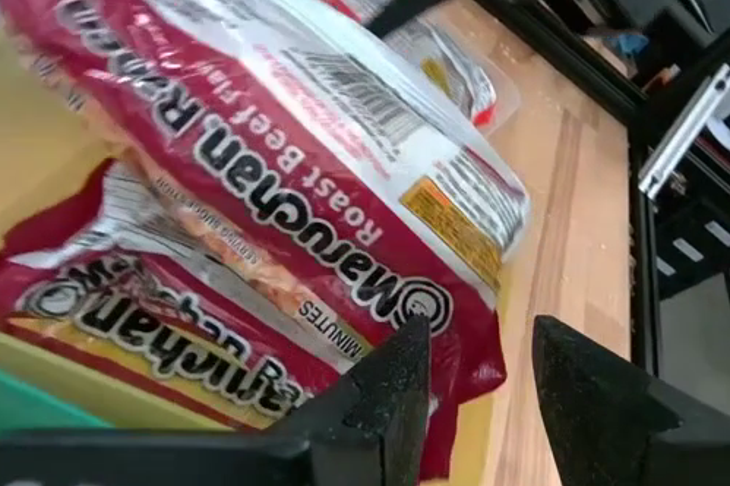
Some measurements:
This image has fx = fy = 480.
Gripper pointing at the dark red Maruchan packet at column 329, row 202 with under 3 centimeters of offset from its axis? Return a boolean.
False

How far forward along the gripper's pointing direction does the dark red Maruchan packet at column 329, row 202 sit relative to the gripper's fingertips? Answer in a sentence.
The forward offset of the dark red Maruchan packet at column 329, row 202 from the gripper's fingertips along the approach axis is 2.0 centimeters.

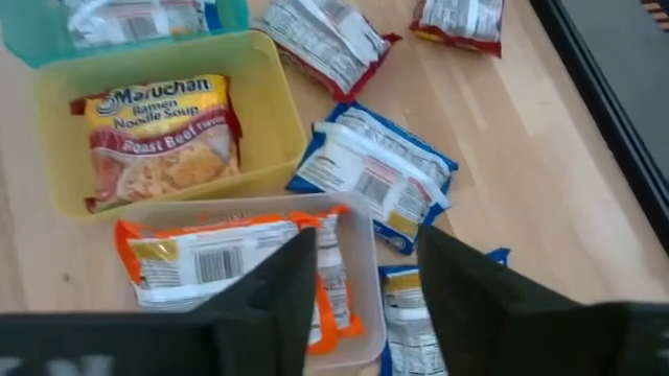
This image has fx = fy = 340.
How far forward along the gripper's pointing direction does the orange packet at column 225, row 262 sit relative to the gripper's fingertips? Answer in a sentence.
The forward offset of the orange packet at column 225, row 262 from the gripper's fingertips along the approach axis is 9.5 centimeters.

